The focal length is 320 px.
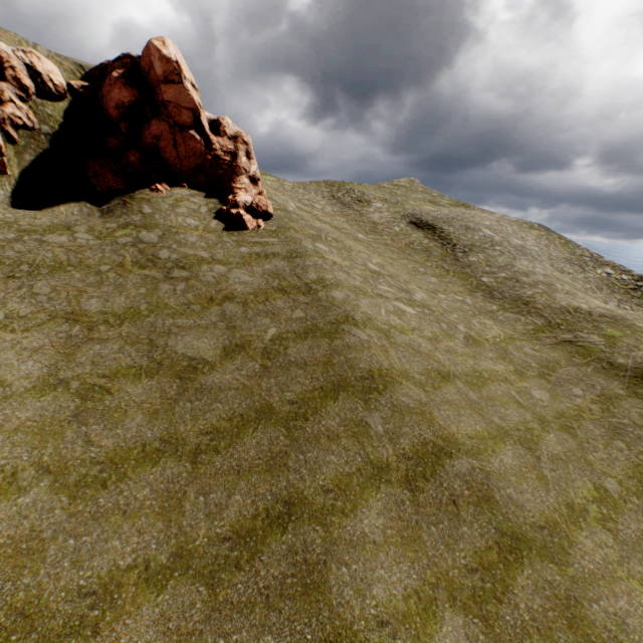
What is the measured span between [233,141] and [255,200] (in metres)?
6.39

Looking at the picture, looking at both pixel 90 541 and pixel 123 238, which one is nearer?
pixel 90 541

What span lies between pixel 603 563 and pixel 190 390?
14.0m

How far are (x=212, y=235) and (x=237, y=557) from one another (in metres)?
16.0

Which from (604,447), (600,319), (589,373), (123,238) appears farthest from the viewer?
(600,319)

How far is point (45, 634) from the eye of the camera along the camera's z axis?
6.64 m

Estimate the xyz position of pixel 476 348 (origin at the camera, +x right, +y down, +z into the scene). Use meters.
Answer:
(9.14, 1.57, 18.94)

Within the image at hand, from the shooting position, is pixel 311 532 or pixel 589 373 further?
pixel 589 373

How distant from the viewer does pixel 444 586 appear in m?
8.37

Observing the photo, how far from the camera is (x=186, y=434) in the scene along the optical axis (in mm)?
10383

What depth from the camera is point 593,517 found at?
10.8m

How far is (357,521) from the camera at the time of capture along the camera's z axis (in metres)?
9.07

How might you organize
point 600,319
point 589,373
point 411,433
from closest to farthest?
point 411,433 < point 589,373 < point 600,319

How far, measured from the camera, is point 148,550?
26.4 ft

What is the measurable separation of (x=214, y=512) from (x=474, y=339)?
1709 centimetres

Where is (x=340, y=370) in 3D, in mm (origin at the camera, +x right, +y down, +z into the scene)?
(743, 1949, 12859)

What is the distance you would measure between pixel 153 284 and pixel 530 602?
17.4m

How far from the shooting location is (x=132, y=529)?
8.29 meters

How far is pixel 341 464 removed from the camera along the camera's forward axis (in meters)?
10.2

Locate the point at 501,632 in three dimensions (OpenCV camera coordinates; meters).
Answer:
(4.39, 7.57, 7.82)

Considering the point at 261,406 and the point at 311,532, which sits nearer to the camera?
the point at 311,532

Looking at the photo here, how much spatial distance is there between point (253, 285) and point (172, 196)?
9.84 meters

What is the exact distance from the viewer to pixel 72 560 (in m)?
7.60
